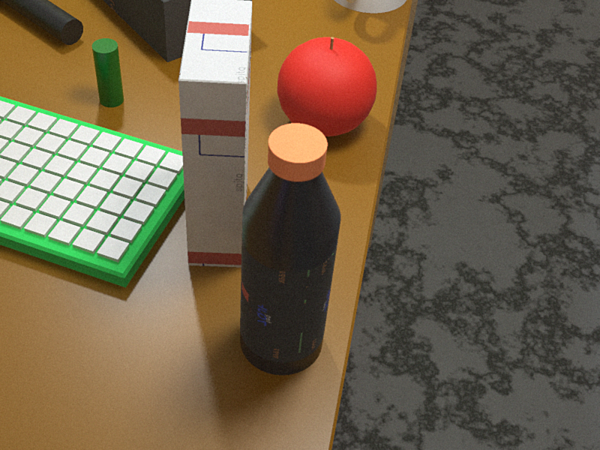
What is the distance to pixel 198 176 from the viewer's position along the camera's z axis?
20.71 inches

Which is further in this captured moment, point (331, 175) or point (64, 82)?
point (64, 82)

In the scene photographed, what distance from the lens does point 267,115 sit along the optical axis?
707mm

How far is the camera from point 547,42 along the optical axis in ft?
7.391

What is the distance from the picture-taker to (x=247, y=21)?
513 mm

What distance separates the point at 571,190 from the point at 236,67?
1525 mm

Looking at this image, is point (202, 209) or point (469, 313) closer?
point (202, 209)

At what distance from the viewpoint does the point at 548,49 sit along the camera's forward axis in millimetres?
2231

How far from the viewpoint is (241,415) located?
1.684ft

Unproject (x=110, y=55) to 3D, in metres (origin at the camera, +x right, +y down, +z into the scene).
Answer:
(-0.151, -0.134, 0.664)

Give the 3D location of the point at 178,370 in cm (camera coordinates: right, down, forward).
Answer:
(-7.8, 9.3, 53.2)

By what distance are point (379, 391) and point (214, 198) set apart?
1.010 meters

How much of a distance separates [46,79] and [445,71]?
155.4cm

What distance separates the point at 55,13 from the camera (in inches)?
29.30

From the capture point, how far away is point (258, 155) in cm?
67.3

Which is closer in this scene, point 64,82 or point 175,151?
point 175,151

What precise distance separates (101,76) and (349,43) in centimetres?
20.2
